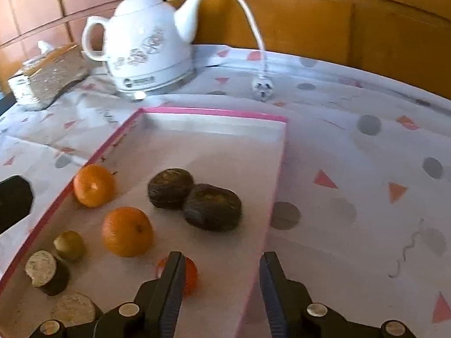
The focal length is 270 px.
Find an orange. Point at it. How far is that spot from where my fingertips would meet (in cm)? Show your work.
Where the fingertips would meet: pixel (224, 260), depth ≈ 12.9 cm
Orange: pixel (127, 230), depth ≈ 18.0 cm
Ahead = object depth − fingertip depth = 18.0 − 12.9 = 5.1 cm
Right of the fingertips ≈ -6.8 cm
Down from the fingertips ≈ -0.6 cm
Total distance = √(ahead² + right² + down²) = √(5.1² + (-6.8)² + (-0.6)²) = 8.5 cm
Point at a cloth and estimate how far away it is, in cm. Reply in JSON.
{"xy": [415, 212], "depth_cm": 21.2}
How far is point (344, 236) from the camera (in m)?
0.202
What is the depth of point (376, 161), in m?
0.263
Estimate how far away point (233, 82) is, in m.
0.413
